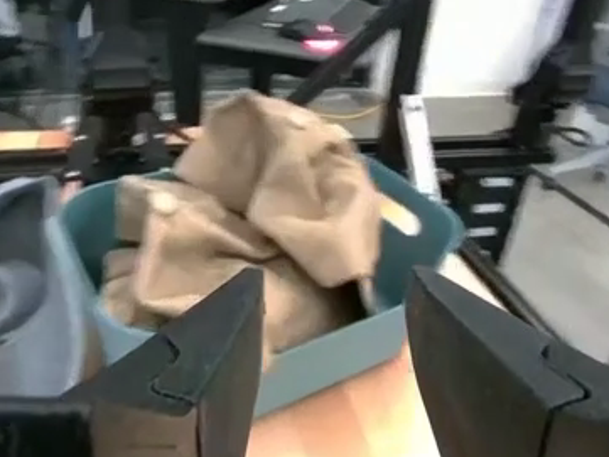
the bin at (297, 368) approach depth from fingertips: 21.3 cm
in-hand camera vertical offset from the gripper's centerline to the bin at (297, 368): down 18.2 cm
